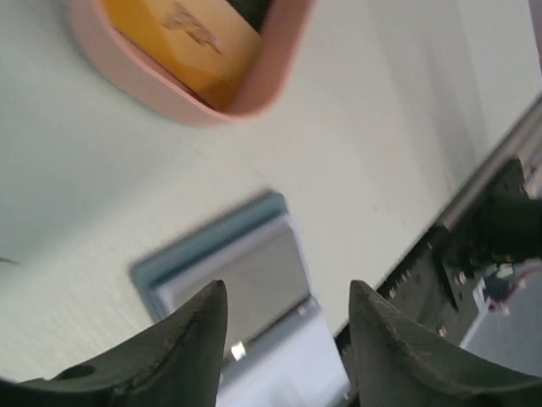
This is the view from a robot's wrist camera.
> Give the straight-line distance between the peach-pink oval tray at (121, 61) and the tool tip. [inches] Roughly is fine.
It measures 5 in.
